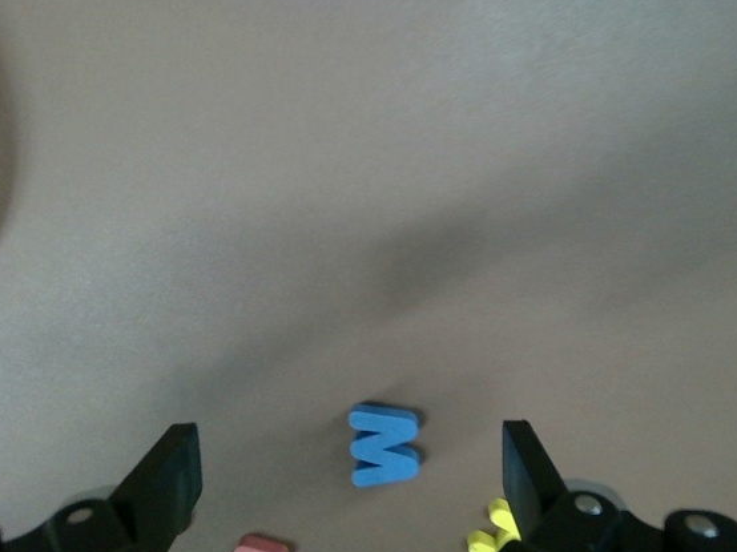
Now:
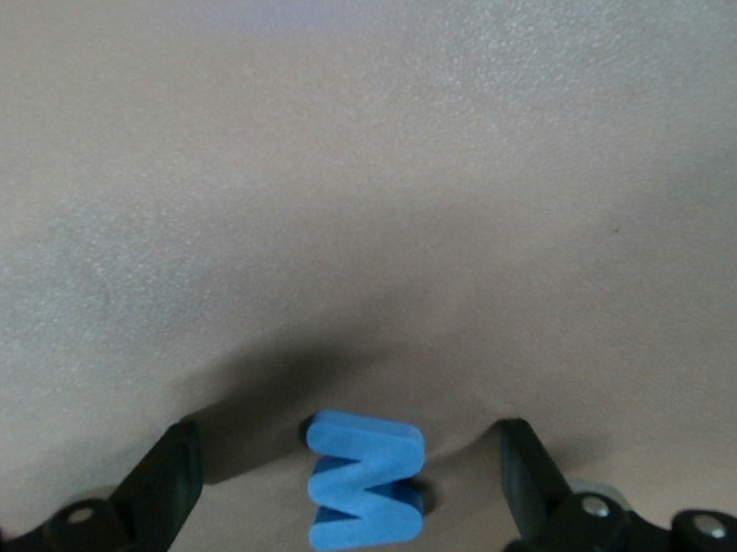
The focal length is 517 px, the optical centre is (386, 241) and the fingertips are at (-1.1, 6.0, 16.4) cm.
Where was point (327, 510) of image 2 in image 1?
[362, 462]
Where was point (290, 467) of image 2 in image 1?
[339, 435]
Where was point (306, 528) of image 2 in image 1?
[350, 473]
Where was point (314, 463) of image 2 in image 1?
[354, 434]
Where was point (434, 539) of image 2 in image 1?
[426, 479]
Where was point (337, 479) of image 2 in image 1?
[367, 443]
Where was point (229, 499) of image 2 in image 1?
[291, 448]
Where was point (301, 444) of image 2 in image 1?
[345, 423]
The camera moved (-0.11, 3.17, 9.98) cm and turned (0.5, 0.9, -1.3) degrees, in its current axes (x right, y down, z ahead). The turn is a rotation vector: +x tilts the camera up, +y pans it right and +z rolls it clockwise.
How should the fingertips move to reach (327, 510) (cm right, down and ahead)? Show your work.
In image 1: (362, 462)
Lens distortion: small
Without the rotation = (362, 462) rotated by (-0.5, -0.9, 1.3) degrees = (349, 467)
Shift in y = 467 - 510 = -43 px
Pixels from centre = 467 - 241 = 226 px
Depth = (focal length * move down - pixels from centre * move ahead) / shift = (517 * 3.17 - 226 * 9.98) / (-43) = (1638.89 - 2255.48) / (-43) = -616.59 / (-43) = 14.3 cm
Right of the camera = (x - centre x) * depth / focal length = (327 - 386) * 14.3 / 517 = -1.6 cm
Down from the camera = (y - centre y) * depth / focal length = (510 - 241) * 14.3 / 517 = 7.4 cm
From the fingertips = (right, down, depth) - fingertips = (-1.6, 7.4, 14.3) - (-1.1, 6.0, 16.4) = (-0.5, 1.4, -2.1) cm
If I closed now, would that point be between the fingertips? maybe
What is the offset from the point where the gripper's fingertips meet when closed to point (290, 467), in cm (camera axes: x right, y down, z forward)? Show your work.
In image 1: (339, 435)
Lens distortion: small
Without the rotation = (339, 435) rotated by (-0.5, -0.9, 1.3) degrees = (326, 439)
Shift in x = 326 - 290 = 36 px
Pixels from centre = 326 - 386 = -60 px
Depth = (focal length * move right - pixels from centre * move ahead) / shift = (517 * (-0.11) - (-60) * 9.98) / 36 = (-56.87 - (-598.8)) / 36 = 541.93 / 36 = 15.1 cm
Right of the camera = (x - centre x) * depth / focal length = (290 - 386) * 15.1 / 517 = -2.8 cm
Down from the camera = (y - centre y) * depth / focal length = (467 - 241) * 15.1 / 517 = 6.6 cm
From the fingertips = (right, down, depth) - fingertips = (-2.8, 6.6, 15.1) - (-1.1, 6.0, 16.4) = (-1.7, 0.6, -1.3) cm
If I closed now, would that point be between the fingertips? yes
